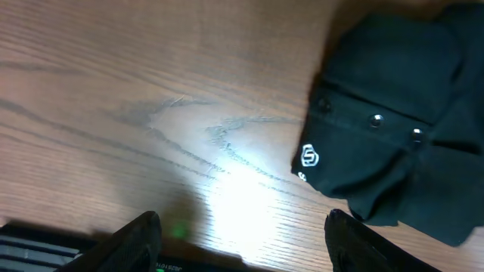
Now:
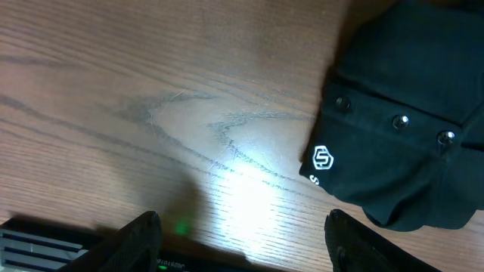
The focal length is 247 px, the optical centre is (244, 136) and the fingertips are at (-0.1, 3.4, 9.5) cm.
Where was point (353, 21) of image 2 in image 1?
[336, 33]
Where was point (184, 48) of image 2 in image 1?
[184, 56]
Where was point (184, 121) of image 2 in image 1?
[183, 125]
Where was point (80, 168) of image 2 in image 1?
[79, 172]
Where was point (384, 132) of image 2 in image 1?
[361, 130]
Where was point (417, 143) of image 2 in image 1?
[392, 140]
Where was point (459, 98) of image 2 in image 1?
[428, 100]
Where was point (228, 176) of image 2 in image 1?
[225, 178]
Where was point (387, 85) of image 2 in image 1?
[363, 88]
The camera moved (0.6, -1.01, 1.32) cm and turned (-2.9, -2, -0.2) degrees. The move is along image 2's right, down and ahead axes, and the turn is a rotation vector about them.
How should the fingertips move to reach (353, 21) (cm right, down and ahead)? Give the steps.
In image 1: (336, 33)
Lens distortion: small
Corrected for the turn = (336, 33) rotated by (2.9, 2, 0.2) degrees = (349, 17)
Parallax in x = 349 - 353 = -4 px, too small to triangulate
Depth by eye: about 22.6 cm
Right of the camera: about 10.1 cm
Down from the camera: about -10.7 cm
Offset = (right, down, depth) - fingertips = (10.1, -10.7, 22.6) - (-0.1, 3.4, 9.5) = (10.2, -14.1, 13.1) cm
Is that point where the fingertips would close? no
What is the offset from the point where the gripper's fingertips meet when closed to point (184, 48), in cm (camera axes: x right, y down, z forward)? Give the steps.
In image 1: (184, 56)
Lens distortion: small
Corrected for the turn = (184, 56) rotated by (2.9, 2, 0.2) degrees = (192, 42)
Parallax in x = 192 - 184 = 8 px, too small to triangulate
Depth by eye: about 24.0 cm
Right of the camera = (x - centre x) * depth / focal length = (184 - 244) * 24.0 / 247 = -5.8 cm
Down from the camera = (y - centre y) * depth / focal length = (48 - 136) * 24.0 / 247 = -8.6 cm
Offset = (right, down, depth) - fingertips = (-5.8, -8.6, 24.0) - (-0.1, 3.4, 9.5) = (-5.7, -12.0, 14.5) cm
Is that point where the fingertips would close? no
